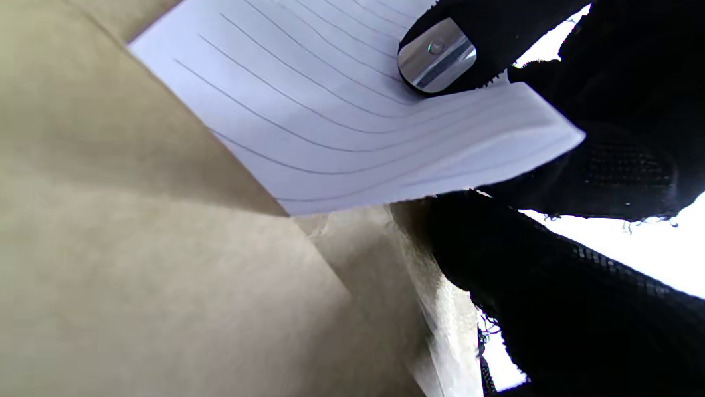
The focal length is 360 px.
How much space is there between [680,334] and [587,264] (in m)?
0.018

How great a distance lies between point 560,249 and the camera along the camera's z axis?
0.070 metres

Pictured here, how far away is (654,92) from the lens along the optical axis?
91 millimetres

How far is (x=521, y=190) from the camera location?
0.088 meters

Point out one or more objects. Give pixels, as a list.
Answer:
- letter (348, 116)
- envelope (116, 269)

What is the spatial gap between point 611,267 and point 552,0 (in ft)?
0.178

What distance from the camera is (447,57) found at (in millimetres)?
82

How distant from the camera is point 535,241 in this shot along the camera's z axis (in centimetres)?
7.5

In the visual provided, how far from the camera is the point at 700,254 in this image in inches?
25.60

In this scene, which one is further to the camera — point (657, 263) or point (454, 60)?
point (657, 263)

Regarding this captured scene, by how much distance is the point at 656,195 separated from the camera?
0.084 metres

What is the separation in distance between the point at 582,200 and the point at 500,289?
3.3 centimetres

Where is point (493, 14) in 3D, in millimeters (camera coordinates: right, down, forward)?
(30, -39, 76)

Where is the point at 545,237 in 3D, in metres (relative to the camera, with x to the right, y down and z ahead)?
(0.041, 0.008, 0.075)

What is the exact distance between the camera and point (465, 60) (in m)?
0.082

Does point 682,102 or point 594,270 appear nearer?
point 594,270

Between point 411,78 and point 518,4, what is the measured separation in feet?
0.087

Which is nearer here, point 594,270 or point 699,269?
point 594,270
